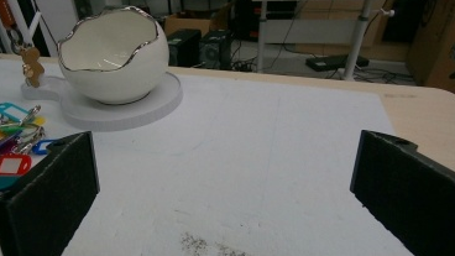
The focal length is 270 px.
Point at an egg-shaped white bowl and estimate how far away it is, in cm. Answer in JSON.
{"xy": [114, 53], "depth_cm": 38.1}
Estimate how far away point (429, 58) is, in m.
1.630
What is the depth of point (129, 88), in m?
0.312
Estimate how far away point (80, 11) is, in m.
2.546
